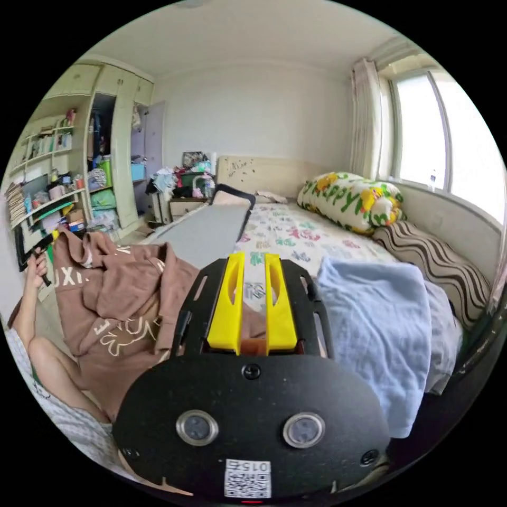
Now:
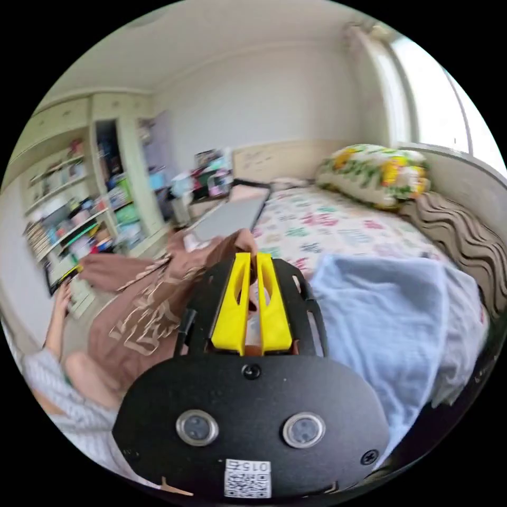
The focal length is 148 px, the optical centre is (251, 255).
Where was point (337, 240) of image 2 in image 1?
[322, 252]
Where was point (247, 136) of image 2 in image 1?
[238, 146]
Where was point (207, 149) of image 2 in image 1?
[195, 150]
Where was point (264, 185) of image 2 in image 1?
[248, 196]
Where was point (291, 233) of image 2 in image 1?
[279, 242]
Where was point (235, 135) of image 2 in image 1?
[227, 143]
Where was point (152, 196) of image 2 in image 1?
[131, 186]
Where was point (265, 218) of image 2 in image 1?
[252, 226]
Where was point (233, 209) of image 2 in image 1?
[217, 213]
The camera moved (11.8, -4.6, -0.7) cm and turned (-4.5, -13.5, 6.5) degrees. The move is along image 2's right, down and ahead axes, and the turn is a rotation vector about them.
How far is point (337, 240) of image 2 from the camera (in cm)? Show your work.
Match in image 1: (322, 252)
Lens distortion: too large to triangulate
Depth: about 61.8 cm
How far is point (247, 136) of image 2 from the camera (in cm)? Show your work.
Match in image 1: (238, 146)
Lens distortion: too large to triangulate
Depth: about 190.4 cm
